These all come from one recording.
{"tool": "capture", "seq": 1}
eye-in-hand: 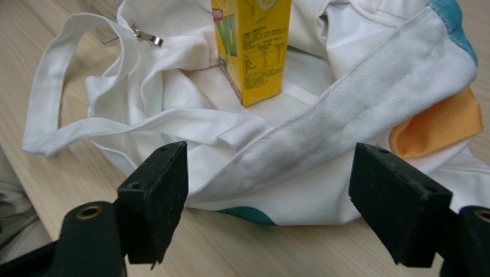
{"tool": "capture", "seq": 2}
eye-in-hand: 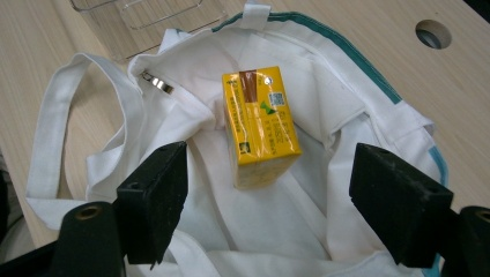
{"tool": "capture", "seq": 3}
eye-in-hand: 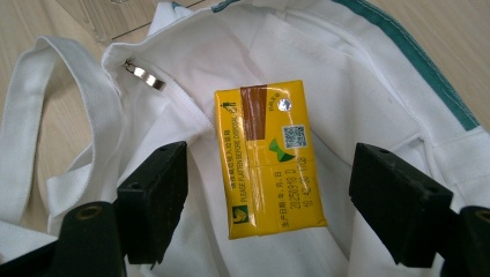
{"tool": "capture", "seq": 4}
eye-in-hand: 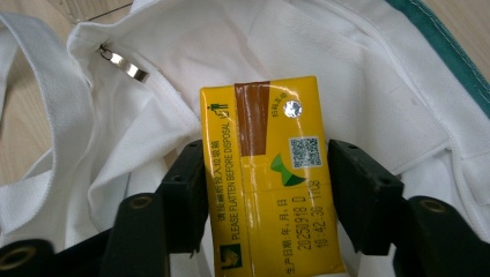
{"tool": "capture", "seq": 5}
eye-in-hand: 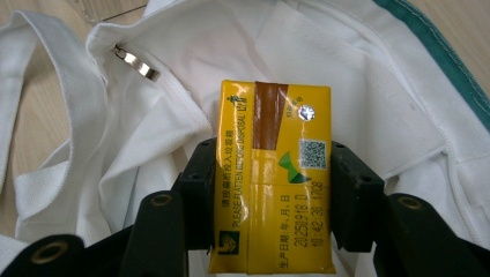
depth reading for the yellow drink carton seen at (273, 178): 7.2cm
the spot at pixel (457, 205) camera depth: 14.4cm
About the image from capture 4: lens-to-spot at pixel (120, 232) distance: 5.6cm
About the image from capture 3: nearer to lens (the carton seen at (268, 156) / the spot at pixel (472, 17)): the carton seen at (268, 156)
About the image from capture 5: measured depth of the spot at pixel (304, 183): 7.3cm
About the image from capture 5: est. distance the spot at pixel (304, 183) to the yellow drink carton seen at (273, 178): 0.9cm
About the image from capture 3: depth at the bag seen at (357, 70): 17.8cm
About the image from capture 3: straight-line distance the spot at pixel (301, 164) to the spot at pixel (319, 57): 11.6cm
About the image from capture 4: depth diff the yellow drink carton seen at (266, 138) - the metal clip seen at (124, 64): -8.4cm
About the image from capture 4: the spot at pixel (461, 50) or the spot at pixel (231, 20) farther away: the spot at pixel (231, 20)
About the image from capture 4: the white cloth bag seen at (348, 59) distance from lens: 16.1cm
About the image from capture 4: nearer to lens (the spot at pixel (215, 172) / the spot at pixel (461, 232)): the spot at pixel (461, 232)
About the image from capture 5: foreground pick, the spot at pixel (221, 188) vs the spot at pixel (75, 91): the spot at pixel (221, 188)
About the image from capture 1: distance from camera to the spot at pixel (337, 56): 21.9cm
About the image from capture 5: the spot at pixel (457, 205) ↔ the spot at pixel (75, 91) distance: 22.5cm
